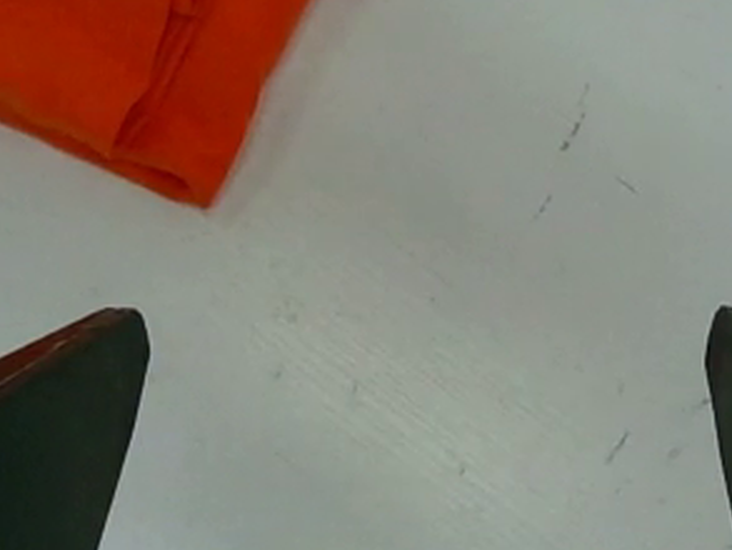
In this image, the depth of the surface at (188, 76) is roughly 0.387 m.
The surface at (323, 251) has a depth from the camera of 0.403 m.
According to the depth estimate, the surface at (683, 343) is 0.407 m from the camera.
